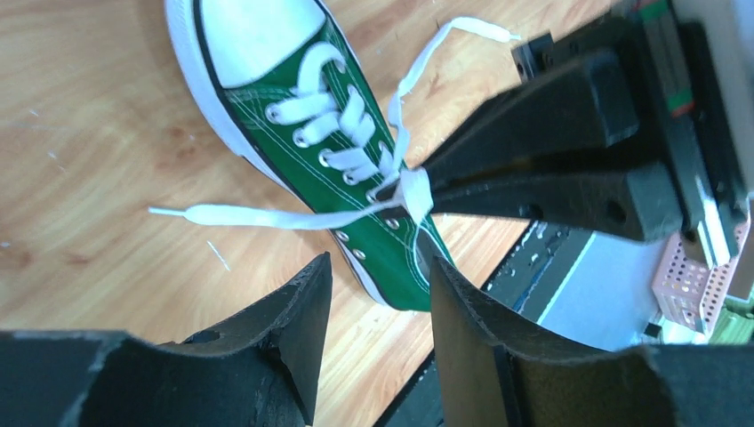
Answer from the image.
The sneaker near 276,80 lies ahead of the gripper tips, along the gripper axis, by 0.088 m.
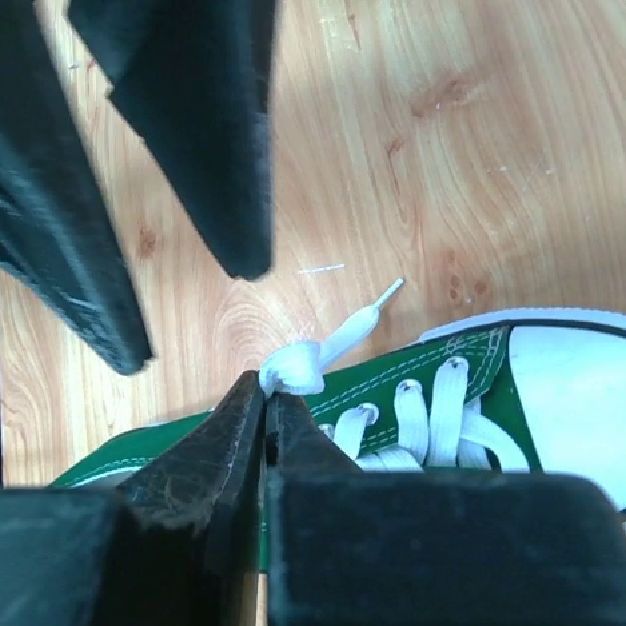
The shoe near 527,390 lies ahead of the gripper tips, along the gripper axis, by 0.021 m.
